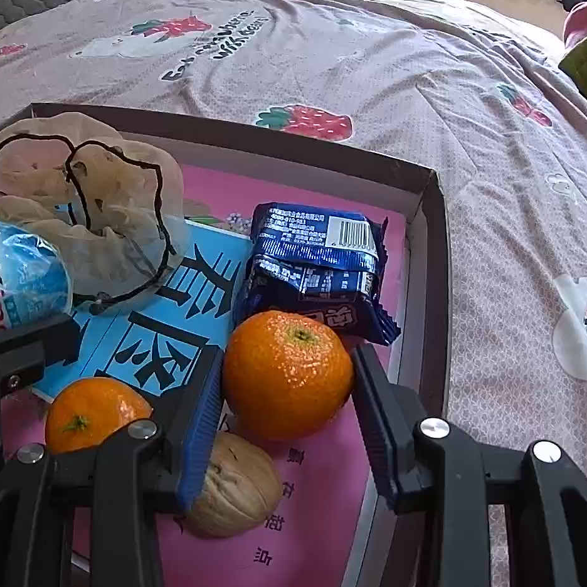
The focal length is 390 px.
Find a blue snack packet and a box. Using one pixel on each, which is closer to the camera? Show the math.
Blue snack packet: pixel (316, 263), depth ≈ 15.0 cm
Box: pixel (173, 133), depth ≈ 22.6 cm
Compare the depths: 15.0 < 22.6
Closer to the camera: blue snack packet
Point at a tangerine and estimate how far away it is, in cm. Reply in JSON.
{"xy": [288, 367], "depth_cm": 10.3}
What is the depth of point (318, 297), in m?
0.141
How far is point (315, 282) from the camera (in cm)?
14.4
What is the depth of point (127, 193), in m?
0.163
